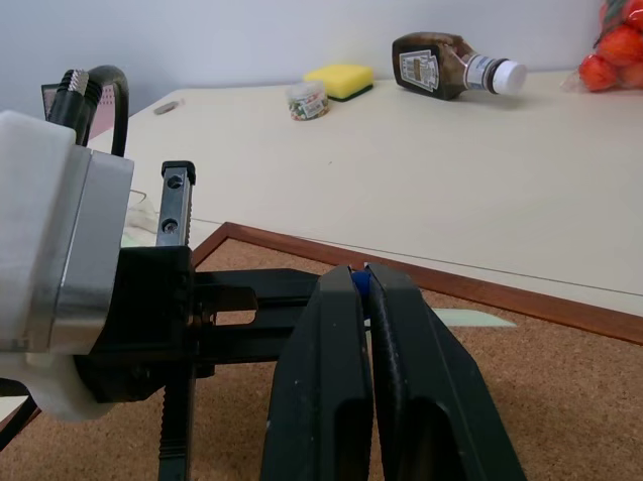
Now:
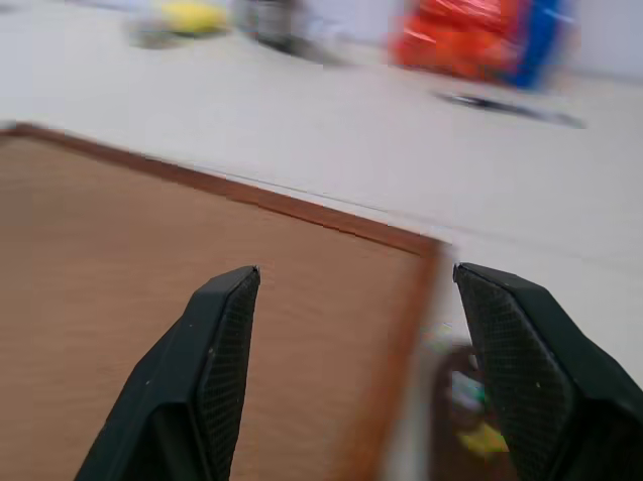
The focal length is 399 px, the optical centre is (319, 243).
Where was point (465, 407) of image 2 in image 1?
out of view
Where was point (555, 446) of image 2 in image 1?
on the gripper
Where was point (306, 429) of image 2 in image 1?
out of view
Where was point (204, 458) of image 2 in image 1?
on the gripper
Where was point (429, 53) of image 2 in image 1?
[639, 71]
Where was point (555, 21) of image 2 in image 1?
out of view
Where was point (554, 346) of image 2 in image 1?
on the gripper
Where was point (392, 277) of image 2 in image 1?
out of view
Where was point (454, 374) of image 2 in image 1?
out of view
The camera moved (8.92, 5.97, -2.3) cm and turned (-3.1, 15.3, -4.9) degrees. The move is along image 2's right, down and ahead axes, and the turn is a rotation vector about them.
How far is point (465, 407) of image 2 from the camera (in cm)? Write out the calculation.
Match in image 1: out of view, so can't triangulate
Estimated depth ≈ 16.8 cm
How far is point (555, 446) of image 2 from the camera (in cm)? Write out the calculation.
Match in image 1: it moves with the camera, so can't triangulate
Estimated depth ≈ 6.2 cm
